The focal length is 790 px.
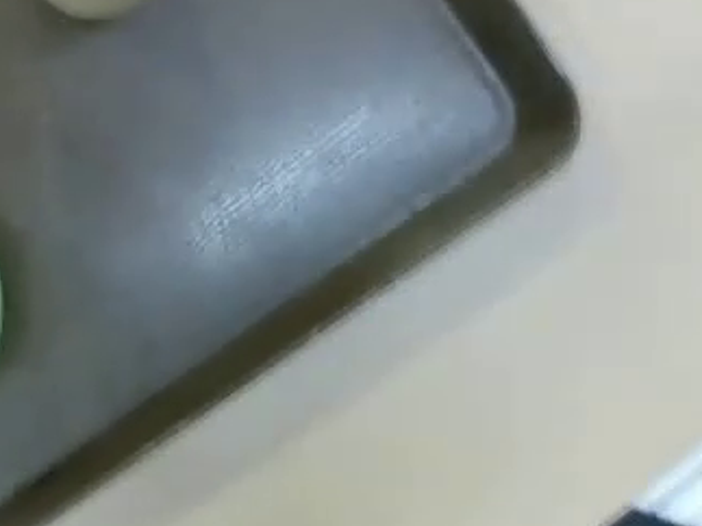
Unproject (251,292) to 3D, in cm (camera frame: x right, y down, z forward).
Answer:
(-4.3, 1.3, 34.0)

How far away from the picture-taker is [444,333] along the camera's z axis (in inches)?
13.83

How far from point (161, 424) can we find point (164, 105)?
0.138 metres

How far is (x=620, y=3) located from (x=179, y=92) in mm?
213

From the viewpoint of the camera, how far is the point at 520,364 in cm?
35.4

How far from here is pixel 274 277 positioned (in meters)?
0.340

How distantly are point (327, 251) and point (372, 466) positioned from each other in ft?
0.327

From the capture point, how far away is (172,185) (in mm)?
336

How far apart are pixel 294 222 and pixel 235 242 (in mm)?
27

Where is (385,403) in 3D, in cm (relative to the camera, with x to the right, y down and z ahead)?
(1.6, 6.3, 35.0)

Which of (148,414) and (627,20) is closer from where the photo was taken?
(148,414)

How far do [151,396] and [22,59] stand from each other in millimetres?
164

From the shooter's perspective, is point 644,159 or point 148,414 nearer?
point 148,414

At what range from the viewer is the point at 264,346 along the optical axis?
1.067 ft

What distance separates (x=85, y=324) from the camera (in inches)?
13.15

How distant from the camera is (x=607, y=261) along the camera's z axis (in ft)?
1.170

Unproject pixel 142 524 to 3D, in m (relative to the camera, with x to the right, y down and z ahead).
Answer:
(-0.096, 0.120, 0.342)

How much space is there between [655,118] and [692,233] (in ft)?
0.191

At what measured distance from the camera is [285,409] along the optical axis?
346mm

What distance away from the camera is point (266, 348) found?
1.057 ft
